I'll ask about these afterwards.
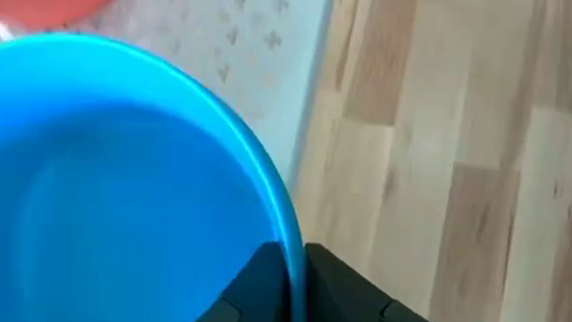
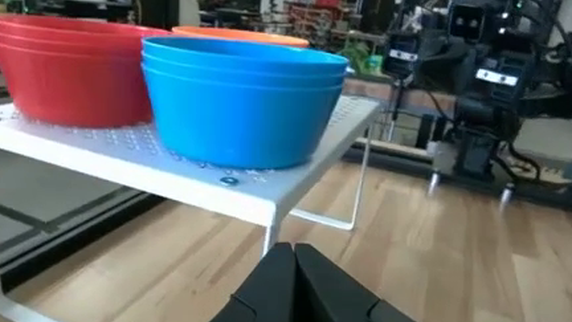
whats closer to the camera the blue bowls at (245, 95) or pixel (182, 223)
The blue bowls at (245, 95)
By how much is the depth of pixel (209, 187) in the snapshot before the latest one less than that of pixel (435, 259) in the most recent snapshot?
0.352 m
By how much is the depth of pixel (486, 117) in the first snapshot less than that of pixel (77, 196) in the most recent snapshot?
1.824 m
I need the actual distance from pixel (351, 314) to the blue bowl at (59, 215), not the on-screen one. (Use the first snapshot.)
0.111 m
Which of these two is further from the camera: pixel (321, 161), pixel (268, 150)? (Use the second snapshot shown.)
Pixel (321, 161)
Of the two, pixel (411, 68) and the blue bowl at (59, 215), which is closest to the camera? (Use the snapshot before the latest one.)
The blue bowl at (59, 215)
